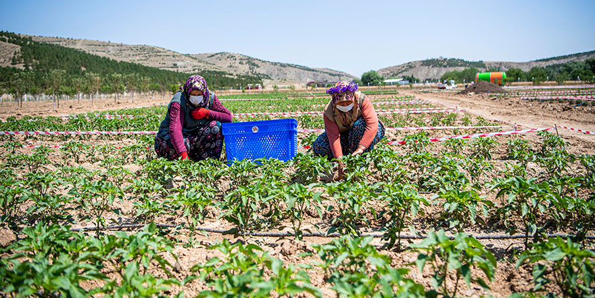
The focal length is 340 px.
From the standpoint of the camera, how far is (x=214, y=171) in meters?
3.50

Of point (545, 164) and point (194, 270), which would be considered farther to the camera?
point (545, 164)

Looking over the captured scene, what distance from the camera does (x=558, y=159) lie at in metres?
3.67

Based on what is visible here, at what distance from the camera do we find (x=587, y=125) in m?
9.68

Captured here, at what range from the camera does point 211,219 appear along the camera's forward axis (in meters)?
3.35

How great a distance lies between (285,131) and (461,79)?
77.1 metres

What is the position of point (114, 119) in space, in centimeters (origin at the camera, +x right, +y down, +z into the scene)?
(-548, -88, 1012)

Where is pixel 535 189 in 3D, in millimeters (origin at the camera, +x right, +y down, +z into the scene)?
(1624, 274, 2299)

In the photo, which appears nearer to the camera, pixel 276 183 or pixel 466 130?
pixel 276 183

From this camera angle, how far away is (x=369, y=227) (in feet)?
9.75

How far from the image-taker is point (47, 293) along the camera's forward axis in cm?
165

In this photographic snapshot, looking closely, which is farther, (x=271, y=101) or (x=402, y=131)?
(x=271, y=101)

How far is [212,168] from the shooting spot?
3.55 meters

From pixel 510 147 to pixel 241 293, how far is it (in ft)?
19.0

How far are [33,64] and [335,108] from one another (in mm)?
71193

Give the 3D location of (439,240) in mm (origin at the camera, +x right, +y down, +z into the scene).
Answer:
(703, 449, 1668)

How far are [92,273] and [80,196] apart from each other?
1.62 metres

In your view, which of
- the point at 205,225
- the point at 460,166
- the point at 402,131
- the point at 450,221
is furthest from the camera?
the point at 402,131

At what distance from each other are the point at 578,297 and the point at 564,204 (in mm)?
886

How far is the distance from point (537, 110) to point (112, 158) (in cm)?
1561

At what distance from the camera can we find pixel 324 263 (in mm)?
1979

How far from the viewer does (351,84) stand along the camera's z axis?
4.20 meters

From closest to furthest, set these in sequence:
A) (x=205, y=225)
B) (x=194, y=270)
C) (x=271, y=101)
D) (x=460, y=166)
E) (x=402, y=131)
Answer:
1. (x=194, y=270)
2. (x=205, y=225)
3. (x=460, y=166)
4. (x=402, y=131)
5. (x=271, y=101)
